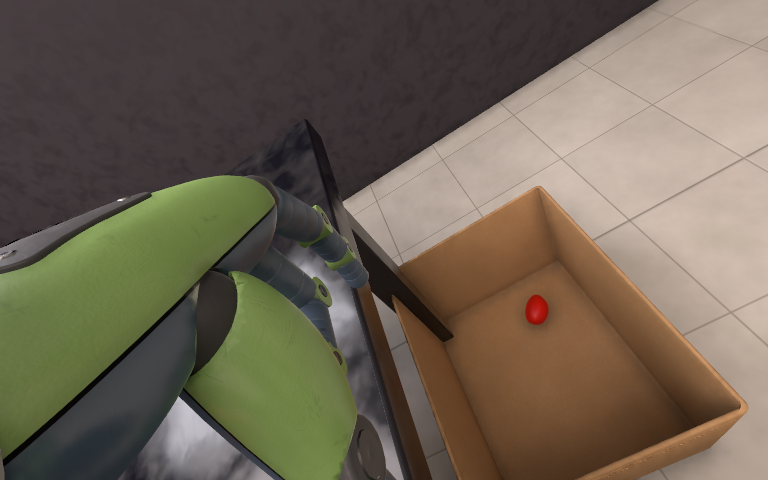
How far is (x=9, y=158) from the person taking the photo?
1225 millimetres

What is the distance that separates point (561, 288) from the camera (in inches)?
41.33

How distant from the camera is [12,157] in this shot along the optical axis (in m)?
1.23

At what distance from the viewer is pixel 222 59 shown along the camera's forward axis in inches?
47.19

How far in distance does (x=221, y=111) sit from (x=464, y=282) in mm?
988

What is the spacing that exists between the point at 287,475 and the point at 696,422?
961 millimetres

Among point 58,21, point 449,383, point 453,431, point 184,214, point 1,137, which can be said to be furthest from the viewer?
point 1,137

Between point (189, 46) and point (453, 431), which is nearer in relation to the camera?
point (453, 431)

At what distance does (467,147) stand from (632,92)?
0.57 metres

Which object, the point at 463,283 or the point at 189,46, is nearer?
the point at 463,283

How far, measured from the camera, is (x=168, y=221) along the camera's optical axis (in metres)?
0.08

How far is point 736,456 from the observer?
0.73m

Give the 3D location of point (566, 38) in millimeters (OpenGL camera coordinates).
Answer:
(703, 776, -1473)

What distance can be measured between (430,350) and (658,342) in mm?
456

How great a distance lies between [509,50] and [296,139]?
45.96 inches

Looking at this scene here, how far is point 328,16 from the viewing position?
3.930ft

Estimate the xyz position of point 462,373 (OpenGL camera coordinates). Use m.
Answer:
(0.216, -0.367, -1.052)

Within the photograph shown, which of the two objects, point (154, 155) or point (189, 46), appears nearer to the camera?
point (189, 46)

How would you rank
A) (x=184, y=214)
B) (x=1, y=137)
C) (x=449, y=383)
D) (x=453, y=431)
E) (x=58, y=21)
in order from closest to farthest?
(x=184, y=214)
(x=453, y=431)
(x=449, y=383)
(x=58, y=21)
(x=1, y=137)

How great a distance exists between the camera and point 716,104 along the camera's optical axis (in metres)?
1.13

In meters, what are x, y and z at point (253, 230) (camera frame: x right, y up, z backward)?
(-0.034, 0.002, -0.099)

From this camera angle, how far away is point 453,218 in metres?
1.37

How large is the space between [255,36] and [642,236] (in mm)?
1264
